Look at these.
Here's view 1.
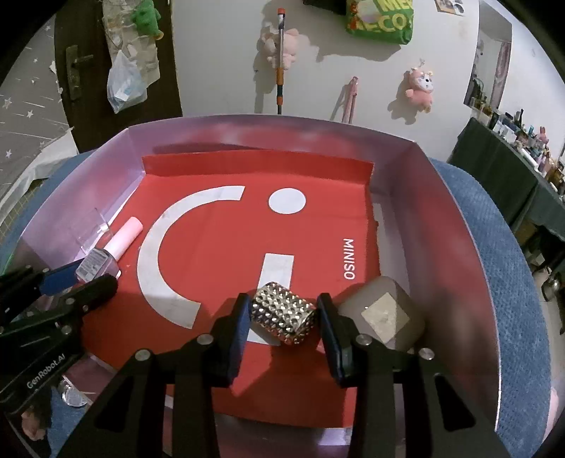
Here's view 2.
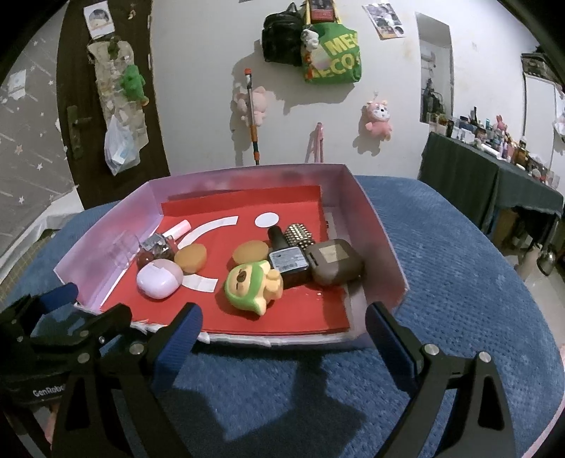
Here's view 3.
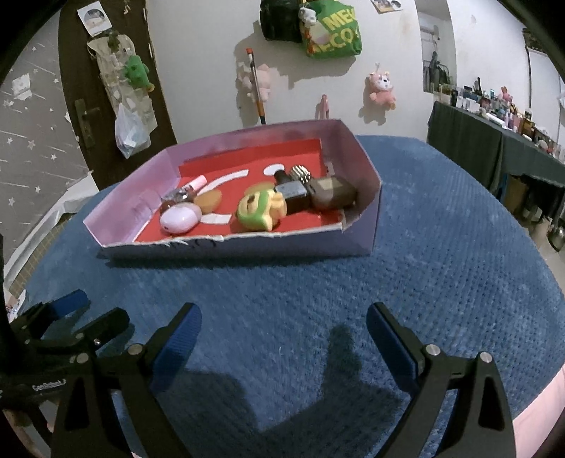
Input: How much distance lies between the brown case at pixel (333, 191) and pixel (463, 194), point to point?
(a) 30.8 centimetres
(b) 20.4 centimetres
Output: (b)
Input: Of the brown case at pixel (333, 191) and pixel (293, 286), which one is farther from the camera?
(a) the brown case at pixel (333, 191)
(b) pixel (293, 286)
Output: (a)
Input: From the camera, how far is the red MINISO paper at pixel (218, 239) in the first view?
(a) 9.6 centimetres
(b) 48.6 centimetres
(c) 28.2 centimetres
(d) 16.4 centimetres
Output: (d)
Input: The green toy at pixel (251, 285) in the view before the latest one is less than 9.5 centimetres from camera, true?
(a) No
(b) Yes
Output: (a)
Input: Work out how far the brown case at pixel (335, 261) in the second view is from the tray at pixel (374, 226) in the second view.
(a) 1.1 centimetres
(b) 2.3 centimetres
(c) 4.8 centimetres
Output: (c)
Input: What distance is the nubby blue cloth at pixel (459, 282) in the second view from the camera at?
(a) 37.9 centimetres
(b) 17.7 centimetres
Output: (b)
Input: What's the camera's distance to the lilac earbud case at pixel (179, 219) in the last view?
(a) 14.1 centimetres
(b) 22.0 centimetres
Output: (b)
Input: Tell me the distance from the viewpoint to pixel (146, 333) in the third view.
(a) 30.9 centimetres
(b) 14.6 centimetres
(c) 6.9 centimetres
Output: (b)
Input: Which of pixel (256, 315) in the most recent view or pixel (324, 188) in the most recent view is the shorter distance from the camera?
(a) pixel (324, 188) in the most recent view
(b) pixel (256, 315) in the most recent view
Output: (b)
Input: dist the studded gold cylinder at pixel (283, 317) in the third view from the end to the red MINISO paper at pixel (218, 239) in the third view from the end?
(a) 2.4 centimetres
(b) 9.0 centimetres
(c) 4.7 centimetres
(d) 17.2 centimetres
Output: (b)
